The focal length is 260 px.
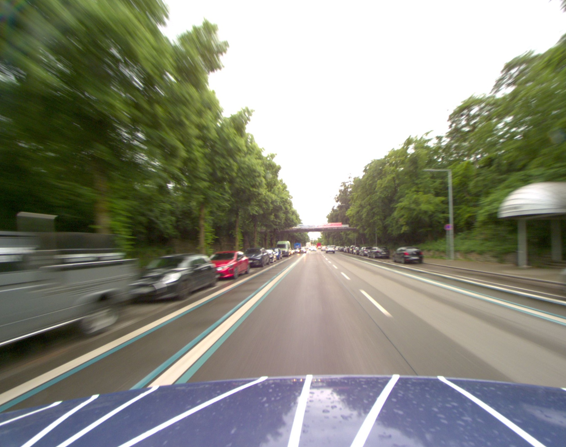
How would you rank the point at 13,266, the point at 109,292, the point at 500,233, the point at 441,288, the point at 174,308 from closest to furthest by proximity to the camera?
the point at 13,266
the point at 109,292
the point at 174,308
the point at 441,288
the point at 500,233

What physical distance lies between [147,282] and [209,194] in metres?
9.83

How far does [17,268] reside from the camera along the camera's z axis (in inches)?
157

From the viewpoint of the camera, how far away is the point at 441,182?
1160 inches

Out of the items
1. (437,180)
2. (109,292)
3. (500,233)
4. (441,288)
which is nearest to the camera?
(109,292)

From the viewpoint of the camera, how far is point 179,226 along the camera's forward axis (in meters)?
27.0

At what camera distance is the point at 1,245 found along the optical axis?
3958mm

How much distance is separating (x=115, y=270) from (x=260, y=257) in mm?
14378

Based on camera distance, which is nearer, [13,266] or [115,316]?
[13,266]

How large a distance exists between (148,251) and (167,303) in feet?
47.0

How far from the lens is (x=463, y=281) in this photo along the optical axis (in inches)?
430

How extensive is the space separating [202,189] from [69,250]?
12757 millimetres

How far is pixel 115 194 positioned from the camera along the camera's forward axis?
10.4 m

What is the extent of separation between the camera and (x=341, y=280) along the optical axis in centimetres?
1165

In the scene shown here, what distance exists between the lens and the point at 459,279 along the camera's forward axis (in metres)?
11.6

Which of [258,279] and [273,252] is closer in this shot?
[258,279]

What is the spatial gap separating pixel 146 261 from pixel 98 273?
50.5 ft

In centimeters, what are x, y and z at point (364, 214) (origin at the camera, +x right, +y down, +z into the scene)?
(1155, -119, 3485)

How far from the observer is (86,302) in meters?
4.87

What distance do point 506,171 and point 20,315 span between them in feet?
96.5

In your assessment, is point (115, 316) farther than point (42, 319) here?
Yes

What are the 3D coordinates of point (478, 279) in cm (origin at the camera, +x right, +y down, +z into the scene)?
(939, 268, 1113)

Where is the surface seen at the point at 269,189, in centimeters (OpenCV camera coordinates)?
(-137, -408, 3200)
